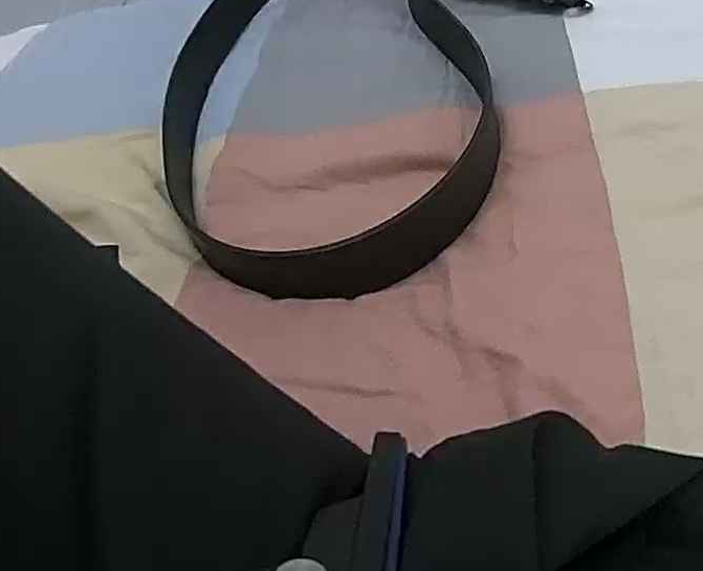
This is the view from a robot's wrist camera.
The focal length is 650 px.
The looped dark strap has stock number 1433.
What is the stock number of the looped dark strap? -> The looped dark strap's stock number is 1433.
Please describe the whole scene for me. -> A dark strap curls into a loop on a cloth with large blocks of pink, blue, grey, beige and white. Black fabric fills much of the lower part of the view, with a dark upright piece in front of it near the bottom. Part of another dark object shows at the top edge.
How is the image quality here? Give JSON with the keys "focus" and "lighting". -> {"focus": "somewhat soft, with little fine detail", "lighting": "even and muted, with the black areas losing detail"}
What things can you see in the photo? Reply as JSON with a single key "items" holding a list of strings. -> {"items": ["dark looped strap that looks like a belt", "black fabric", "color-block cloth", "dark upright piece with a bluish edge", "small pale rounded object at the bottom edge", "dark object at the top edge"]}
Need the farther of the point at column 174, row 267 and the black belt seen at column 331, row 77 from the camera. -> black belt seen at column 331, row 77
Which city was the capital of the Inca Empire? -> Cusco was the capital of the Inca Empire.
